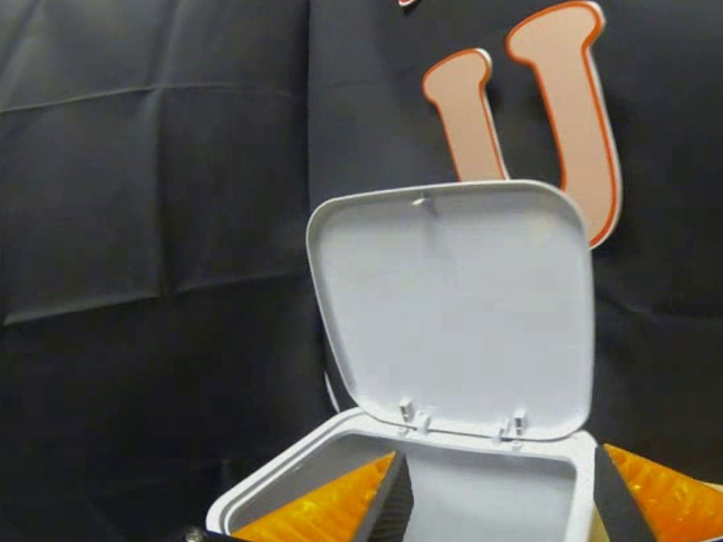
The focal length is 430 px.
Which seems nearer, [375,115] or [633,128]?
[633,128]

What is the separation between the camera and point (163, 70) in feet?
2.382

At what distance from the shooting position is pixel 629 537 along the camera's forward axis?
73 millimetres

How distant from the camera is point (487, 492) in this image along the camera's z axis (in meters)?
0.285

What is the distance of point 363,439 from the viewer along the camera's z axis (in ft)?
1.044

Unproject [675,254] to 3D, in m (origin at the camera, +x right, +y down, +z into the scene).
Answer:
(0.290, -0.018, 0.314)

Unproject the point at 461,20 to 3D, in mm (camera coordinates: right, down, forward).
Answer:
(110, -396, 477)

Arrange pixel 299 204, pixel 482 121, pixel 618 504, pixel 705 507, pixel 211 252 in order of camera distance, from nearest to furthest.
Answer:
pixel 705 507, pixel 618 504, pixel 482 121, pixel 211 252, pixel 299 204

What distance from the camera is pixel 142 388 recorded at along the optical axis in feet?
2.664

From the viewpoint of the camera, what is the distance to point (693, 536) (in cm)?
5.7

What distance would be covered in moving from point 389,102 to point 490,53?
228 millimetres

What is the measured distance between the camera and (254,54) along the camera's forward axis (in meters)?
0.675

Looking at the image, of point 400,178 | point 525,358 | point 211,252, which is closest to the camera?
point 525,358

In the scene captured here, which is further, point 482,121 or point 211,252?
point 211,252

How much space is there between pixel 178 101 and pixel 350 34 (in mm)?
367

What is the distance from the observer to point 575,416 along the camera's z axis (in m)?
0.232

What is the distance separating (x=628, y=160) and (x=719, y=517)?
1.247 ft

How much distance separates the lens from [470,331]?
268 mm

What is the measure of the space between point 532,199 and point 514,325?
0.297 feet

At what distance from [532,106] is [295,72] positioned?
556 millimetres

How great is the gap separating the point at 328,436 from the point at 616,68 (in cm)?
46.8

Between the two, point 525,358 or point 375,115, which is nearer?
point 525,358

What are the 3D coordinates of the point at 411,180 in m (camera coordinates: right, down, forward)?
(0.074, -0.160, 0.639)
